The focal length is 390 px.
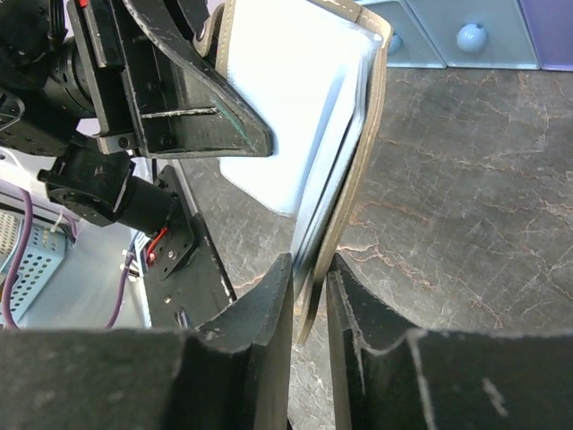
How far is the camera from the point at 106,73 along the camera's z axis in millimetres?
215

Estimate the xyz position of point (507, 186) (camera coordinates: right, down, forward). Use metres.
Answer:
(0.140, -0.018, 0.234)

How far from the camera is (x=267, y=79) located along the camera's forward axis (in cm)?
17.5

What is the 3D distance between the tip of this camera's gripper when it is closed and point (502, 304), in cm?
13.3

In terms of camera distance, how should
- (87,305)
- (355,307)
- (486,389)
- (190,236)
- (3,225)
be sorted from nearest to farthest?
(486,389), (355,307), (190,236), (87,305), (3,225)

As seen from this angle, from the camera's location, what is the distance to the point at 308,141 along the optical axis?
0.170m

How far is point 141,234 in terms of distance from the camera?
568 millimetres

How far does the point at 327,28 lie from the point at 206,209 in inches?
14.16

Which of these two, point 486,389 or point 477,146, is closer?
point 486,389

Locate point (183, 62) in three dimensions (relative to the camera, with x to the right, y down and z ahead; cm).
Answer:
(-5.0, -7.4, 19.0)

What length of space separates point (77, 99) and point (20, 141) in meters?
0.089

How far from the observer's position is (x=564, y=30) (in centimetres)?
20.8

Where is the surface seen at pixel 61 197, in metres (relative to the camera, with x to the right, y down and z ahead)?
(-0.241, -0.019, 0.431)

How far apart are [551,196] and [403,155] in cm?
11.3

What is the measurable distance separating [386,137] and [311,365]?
0.631 ft

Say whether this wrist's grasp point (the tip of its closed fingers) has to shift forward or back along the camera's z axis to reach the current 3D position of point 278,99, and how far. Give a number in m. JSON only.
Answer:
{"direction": "forward", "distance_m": 0.025}

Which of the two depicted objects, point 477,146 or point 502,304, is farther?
point 477,146

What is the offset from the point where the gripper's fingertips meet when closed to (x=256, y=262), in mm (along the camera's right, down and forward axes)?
(-37, 28, 225)

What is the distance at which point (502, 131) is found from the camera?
0.823 ft

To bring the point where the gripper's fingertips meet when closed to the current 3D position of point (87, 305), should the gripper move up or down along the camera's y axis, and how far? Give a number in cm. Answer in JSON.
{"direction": "down", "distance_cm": 12.2}

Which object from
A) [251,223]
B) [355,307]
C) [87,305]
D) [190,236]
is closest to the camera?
[355,307]

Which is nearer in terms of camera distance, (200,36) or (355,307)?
(355,307)

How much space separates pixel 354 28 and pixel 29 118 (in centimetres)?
25.8

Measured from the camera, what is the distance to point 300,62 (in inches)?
6.26

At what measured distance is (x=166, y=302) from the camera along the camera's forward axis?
0.449 m

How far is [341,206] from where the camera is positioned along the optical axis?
4.81 inches

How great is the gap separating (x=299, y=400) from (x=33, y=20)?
30.0cm
